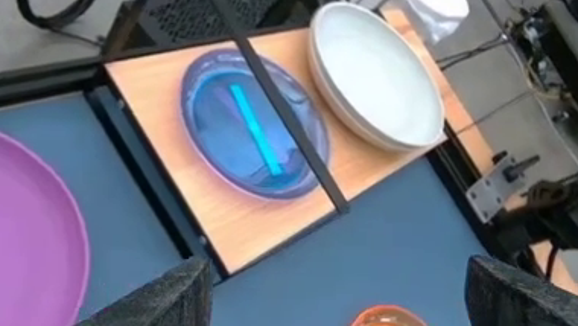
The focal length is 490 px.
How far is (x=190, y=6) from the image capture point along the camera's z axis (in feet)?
3.14

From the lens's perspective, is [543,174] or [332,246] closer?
[332,246]

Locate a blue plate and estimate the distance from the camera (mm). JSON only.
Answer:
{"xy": [253, 124], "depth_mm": 460}

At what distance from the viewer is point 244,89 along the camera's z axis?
0.47 meters

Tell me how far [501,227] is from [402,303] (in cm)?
21.9

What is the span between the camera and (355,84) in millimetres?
549

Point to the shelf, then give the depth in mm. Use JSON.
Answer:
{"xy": [268, 207], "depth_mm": 434}

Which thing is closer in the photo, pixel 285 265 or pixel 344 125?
pixel 285 265

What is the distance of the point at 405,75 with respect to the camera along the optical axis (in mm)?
612

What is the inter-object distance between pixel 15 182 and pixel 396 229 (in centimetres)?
40.7

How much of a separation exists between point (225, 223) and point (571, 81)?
2.537 feet

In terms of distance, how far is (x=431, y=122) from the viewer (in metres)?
0.57

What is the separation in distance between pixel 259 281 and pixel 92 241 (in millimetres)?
150

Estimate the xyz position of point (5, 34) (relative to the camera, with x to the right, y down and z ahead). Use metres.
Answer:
(-0.753, -0.339, 1.344)

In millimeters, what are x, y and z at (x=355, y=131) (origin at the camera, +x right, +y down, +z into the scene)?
(70, -32, 521)

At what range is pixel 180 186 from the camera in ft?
1.29

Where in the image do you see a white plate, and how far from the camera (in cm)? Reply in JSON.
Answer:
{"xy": [377, 70], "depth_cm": 58.7}

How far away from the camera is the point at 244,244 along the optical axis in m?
0.40

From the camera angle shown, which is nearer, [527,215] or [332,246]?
[332,246]

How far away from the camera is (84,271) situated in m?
0.34
